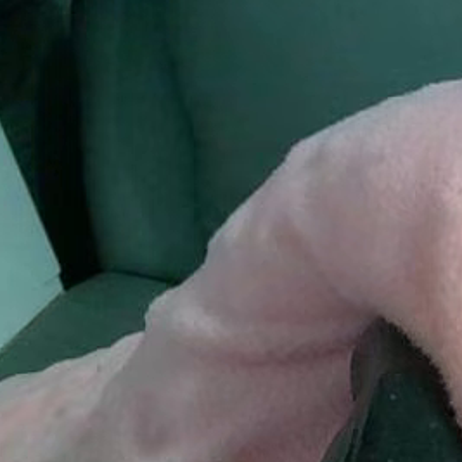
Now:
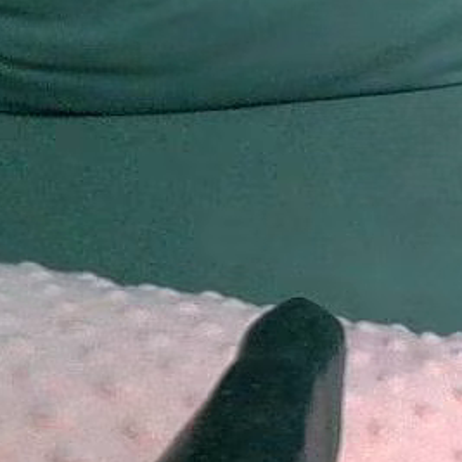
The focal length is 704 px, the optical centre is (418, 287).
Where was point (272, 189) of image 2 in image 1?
out of view
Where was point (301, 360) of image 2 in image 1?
on the gripper
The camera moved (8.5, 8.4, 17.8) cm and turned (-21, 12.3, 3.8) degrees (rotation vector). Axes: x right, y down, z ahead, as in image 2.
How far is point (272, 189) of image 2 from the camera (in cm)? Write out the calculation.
Match in image 1: out of view, so can't triangulate
Depth by eye ≈ 41.0 cm
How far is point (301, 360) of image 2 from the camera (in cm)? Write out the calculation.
Match in image 1: it moves with the camera, so can't triangulate
Depth by eye ≈ 7.9 cm
